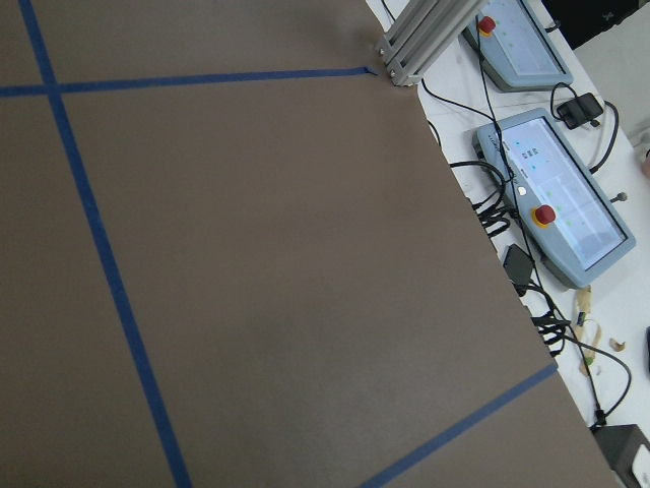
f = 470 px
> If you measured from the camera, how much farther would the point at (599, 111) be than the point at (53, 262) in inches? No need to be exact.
25 in.
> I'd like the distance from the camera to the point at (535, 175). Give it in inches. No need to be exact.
30 in.
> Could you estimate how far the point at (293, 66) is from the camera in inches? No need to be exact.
21 in.
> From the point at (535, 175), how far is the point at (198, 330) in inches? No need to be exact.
25 in.
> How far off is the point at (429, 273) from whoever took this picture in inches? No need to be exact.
19 in.
